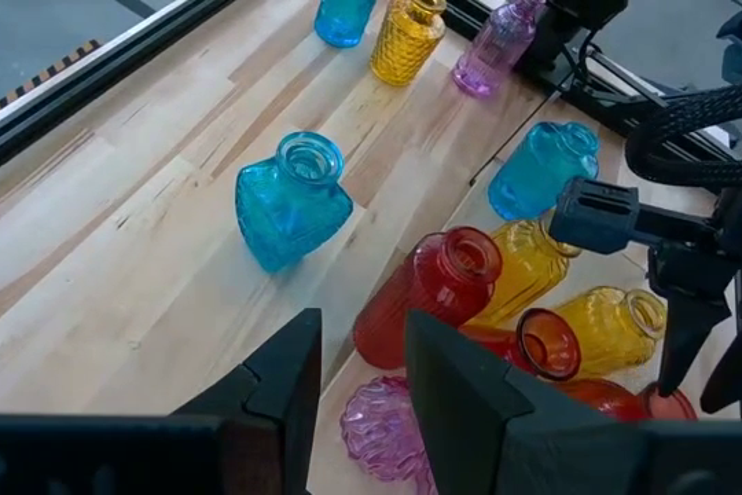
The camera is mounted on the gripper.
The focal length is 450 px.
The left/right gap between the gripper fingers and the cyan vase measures 3.6 cm to the left.
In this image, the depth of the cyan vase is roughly 30.7 cm.
